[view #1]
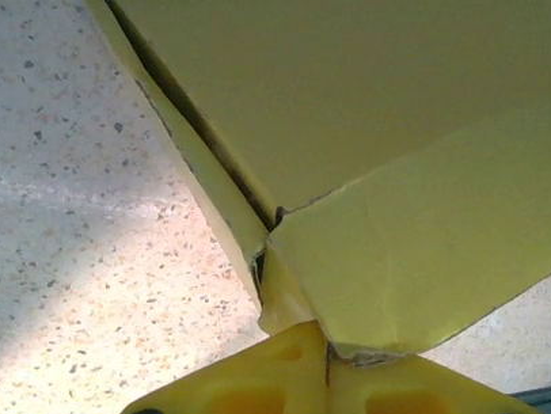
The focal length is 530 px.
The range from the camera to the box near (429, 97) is 10.2 cm.
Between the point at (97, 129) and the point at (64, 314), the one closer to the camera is the point at (97, 129).
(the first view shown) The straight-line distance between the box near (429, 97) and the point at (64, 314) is 19.8 cm.
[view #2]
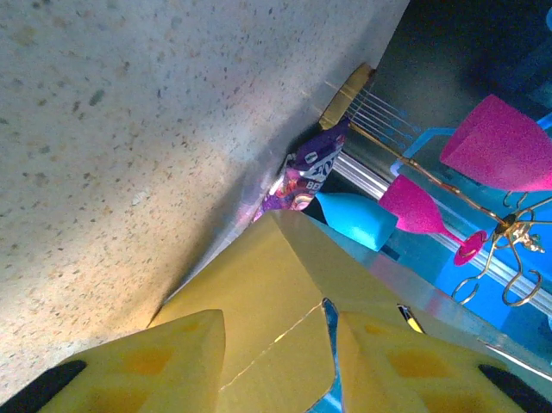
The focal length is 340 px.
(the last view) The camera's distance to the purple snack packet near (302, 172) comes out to 39.1 cm.
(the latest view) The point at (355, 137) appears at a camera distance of 80.4 cm.
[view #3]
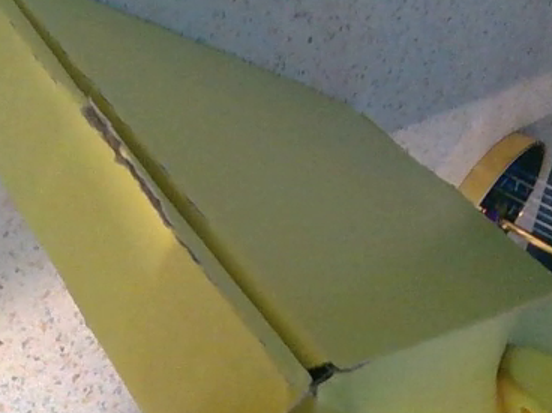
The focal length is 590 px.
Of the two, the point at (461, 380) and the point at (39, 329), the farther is the point at (39, 329).
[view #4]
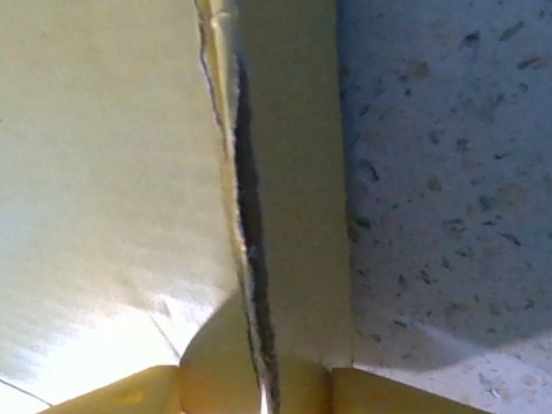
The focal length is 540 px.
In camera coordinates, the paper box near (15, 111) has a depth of 9.5 cm.
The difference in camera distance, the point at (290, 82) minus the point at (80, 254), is -3.2 cm.
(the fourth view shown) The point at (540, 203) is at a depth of 8.4 cm.
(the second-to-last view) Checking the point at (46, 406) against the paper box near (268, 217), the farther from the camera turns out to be the point at (46, 406).
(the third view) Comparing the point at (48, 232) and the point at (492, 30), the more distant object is the point at (492, 30).
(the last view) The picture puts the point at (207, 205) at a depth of 8.2 cm.
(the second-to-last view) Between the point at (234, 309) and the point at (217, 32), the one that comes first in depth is the point at (234, 309).
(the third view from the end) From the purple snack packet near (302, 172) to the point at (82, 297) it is 27.4 cm.
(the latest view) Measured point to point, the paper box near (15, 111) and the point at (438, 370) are 9.4 cm apart.
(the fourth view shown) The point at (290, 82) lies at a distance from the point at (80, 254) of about 5.7 cm.
